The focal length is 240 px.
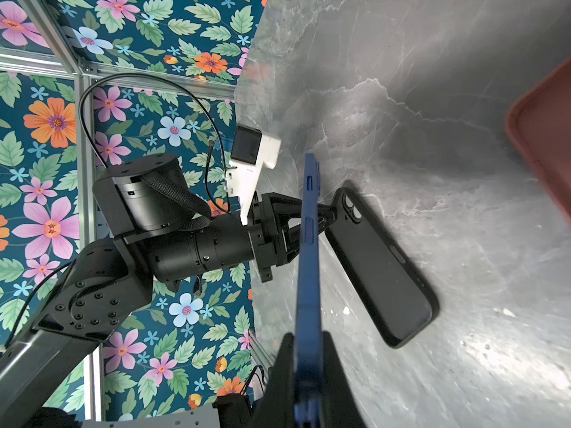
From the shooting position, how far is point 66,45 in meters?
0.588

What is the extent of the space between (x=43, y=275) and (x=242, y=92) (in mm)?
668

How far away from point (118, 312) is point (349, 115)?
0.296 meters

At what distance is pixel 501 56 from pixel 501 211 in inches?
3.41

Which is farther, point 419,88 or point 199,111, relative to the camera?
point 199,111

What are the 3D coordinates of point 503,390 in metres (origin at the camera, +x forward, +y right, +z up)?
(0.144, 0.139, -0.105)

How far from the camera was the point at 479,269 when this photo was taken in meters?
0.151

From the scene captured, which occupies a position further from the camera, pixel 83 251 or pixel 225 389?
pixel 225 389

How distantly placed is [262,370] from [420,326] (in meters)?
0.605

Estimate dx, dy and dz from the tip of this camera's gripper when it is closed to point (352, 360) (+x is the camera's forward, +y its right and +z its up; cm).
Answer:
(19.5, 7.7, -11.9)

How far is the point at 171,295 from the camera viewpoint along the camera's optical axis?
0.737 metres

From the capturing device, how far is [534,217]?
0.122 metres

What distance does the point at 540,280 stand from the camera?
0.400ft

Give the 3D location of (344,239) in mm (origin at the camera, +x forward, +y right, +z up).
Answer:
(284, 74, -28)

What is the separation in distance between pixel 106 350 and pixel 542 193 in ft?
2.924

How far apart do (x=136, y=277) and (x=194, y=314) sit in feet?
1.929

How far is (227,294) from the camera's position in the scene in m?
0.795

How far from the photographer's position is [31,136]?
0.656 m

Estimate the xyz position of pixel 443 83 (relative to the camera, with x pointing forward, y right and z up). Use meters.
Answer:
(0.162, 0.115, 0.089)

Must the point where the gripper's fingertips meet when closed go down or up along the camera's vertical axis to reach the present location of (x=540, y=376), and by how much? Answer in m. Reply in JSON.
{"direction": "down", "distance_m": 0.038}

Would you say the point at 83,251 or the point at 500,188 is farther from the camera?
the point at 83,251

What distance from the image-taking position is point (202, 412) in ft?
1.395

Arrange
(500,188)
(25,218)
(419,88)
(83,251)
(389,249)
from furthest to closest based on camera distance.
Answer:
1. (25,218)
2. (83,251)
3. (389,249)
4. (419,88)
5. (500,188)

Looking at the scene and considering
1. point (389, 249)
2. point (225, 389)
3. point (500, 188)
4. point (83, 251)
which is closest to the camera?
point (500, 188)

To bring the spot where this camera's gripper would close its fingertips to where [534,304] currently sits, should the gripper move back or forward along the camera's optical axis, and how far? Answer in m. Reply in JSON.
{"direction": "forward", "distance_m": 0.030}

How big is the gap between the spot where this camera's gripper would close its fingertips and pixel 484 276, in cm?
13.5

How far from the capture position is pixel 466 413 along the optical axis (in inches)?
6.56
